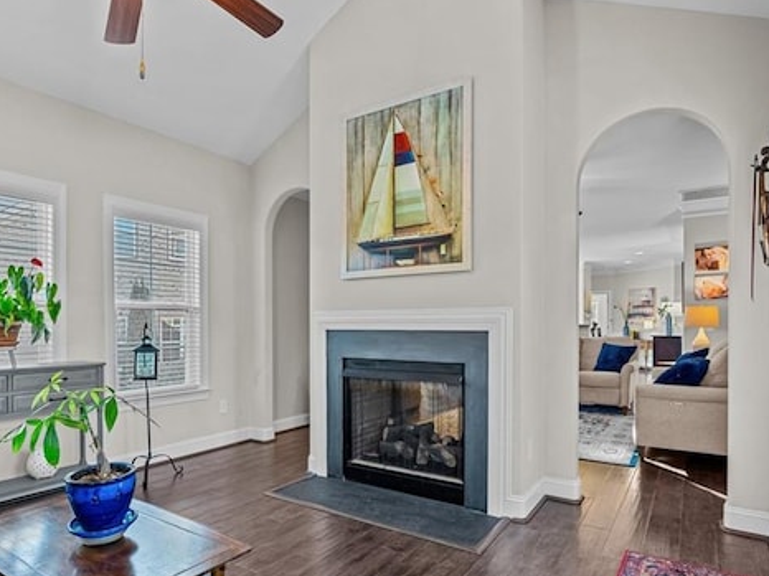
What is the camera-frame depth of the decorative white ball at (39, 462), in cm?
355.3
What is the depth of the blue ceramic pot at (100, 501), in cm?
183.1
